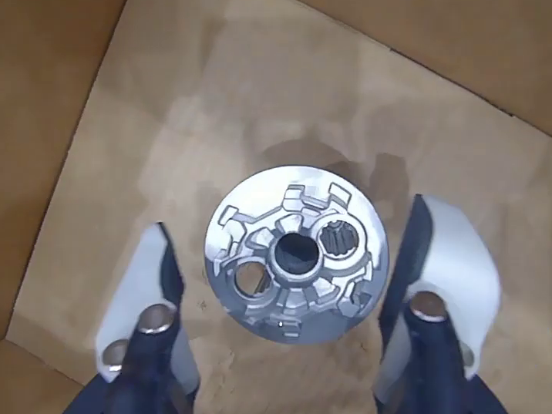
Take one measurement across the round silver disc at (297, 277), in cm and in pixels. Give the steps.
Actual span ≈ 5.7 cm
Endpoints: (297, 166), (297, 344)
Span in pixels = 344 - 166 = 178 px
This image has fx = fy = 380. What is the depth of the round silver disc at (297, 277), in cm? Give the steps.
Distance from the camera = focal length × actual span / span in pixels = 380 × 5.7 / 178 = 12.2 cm
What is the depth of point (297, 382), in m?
0.180
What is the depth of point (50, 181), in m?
0.170
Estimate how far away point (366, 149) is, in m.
0.159
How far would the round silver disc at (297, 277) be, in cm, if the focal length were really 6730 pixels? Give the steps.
Distance from the camera = focal length × actual span / span in pixels = 6730 × 5.7 / 178 = 215.5 cm
